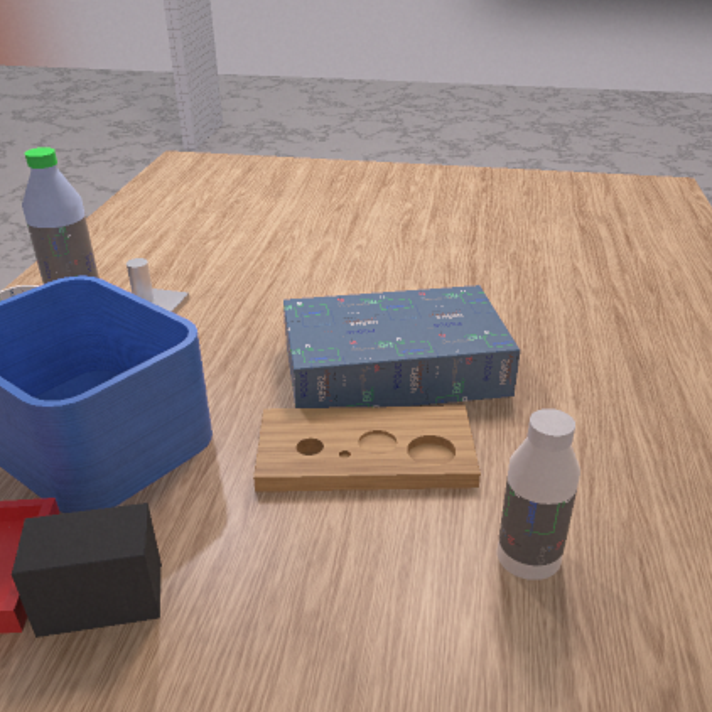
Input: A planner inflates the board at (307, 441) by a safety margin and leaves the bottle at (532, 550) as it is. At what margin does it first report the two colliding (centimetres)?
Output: around 5.7 cm
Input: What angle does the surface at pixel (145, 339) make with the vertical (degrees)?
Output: around 0°
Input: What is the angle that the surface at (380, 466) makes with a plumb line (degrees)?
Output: around 89°
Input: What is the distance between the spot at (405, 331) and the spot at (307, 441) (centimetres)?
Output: around 15.6 cm
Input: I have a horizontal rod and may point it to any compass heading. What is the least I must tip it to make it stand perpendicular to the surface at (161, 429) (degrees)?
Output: around 0°
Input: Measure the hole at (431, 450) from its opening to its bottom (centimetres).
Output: around 1.0 cm
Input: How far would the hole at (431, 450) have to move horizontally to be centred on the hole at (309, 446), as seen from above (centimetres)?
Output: around 10.5 cm
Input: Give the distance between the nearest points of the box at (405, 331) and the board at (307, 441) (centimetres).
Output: around 0.6 cm
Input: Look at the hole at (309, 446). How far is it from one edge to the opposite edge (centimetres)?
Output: around 2.4 cm
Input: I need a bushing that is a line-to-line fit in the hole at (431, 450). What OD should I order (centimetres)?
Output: around 4.2 cm
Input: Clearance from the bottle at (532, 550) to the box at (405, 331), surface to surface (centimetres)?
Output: around 17.9 cm
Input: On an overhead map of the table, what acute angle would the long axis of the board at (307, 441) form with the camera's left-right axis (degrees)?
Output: around 1°
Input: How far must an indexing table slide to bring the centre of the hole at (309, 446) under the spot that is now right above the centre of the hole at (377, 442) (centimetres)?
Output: around 5.9 cm
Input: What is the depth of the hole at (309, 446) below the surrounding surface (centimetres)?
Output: around 1.4 cm
